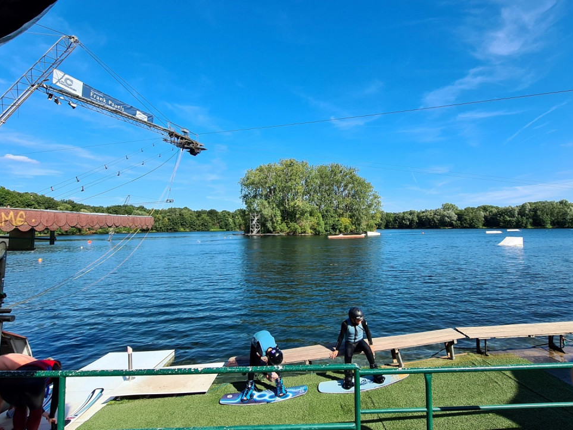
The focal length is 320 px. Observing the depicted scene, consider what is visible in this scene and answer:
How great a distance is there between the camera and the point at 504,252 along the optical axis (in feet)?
137

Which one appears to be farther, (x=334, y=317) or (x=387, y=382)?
(x=334, y=317)

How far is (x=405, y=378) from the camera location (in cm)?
677

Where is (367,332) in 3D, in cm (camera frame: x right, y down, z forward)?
(182, 261, 703)

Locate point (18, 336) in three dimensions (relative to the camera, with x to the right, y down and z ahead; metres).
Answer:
(-6.26, 2.88, 8.25)

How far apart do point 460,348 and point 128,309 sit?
17001 millimetres

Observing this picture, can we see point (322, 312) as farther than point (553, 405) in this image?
Yes

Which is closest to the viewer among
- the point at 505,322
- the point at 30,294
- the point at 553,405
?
the point at 553,405

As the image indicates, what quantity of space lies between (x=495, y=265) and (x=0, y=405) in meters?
35.8

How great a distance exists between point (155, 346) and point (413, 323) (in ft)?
34.8

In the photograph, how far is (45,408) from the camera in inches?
261

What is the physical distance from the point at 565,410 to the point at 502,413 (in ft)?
3.08

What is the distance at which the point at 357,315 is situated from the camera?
277 inches

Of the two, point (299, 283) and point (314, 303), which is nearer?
point (314, 303)

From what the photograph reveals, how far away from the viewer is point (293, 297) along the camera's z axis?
65.5ft

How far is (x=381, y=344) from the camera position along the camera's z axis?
8.32 metres

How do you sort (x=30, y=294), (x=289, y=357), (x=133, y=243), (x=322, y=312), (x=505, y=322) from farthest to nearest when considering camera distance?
(x=133, y=243)
(x=30, y=294)
(x=322, y=312)
(x=505, y=322)
(x=289, y=357)

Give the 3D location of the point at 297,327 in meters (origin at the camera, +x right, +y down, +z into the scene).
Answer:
(0.55, 4.96, 14.23)

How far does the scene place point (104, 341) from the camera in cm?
1393

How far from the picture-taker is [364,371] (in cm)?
302

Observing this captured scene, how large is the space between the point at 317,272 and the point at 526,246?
44163mm

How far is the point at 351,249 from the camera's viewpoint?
51.5 metres

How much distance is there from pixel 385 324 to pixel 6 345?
1241cm
